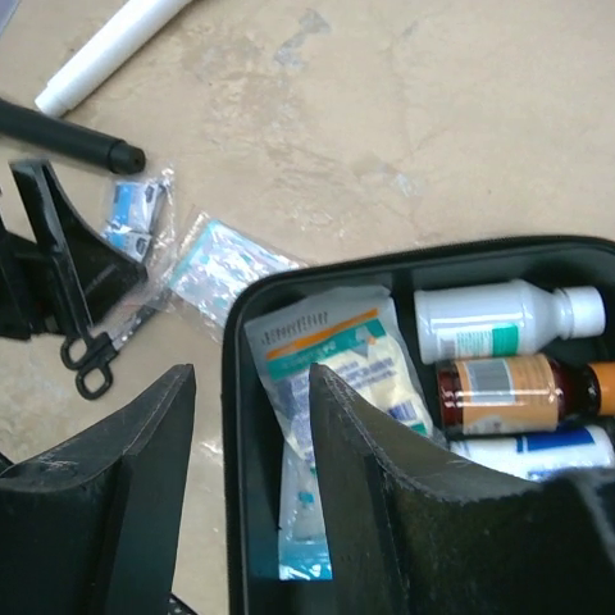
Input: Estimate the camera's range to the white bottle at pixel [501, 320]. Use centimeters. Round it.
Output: About 28 cm
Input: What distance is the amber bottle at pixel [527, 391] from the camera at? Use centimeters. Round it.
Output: About 27 cm
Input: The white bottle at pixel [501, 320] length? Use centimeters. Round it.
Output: About 10 cm
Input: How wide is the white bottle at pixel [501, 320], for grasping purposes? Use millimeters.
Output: About 41 mm
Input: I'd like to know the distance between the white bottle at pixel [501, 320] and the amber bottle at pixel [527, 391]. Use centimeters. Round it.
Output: About 4 cm
